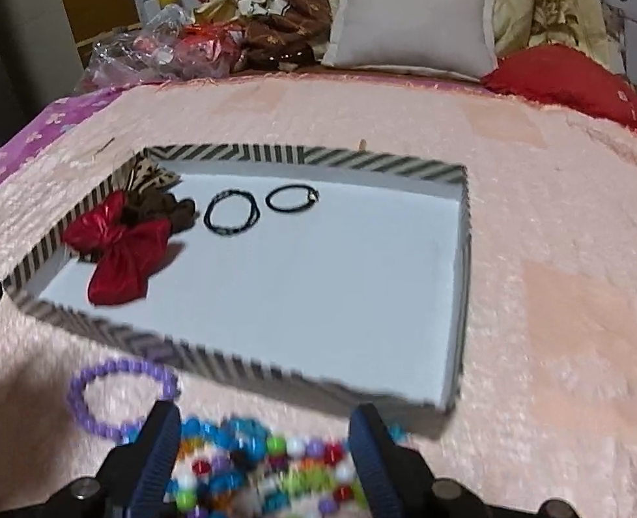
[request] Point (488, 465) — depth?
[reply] 0.169 metres.
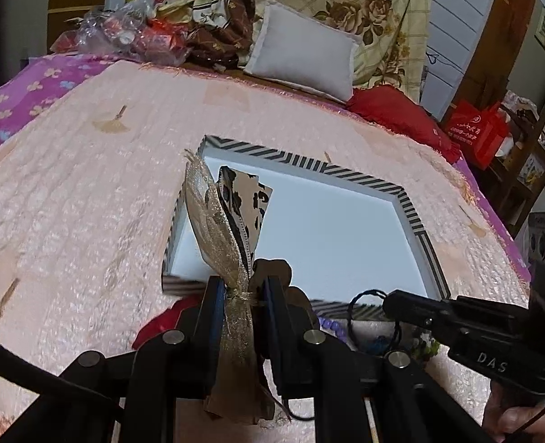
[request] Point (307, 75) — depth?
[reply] 0.873 metres.
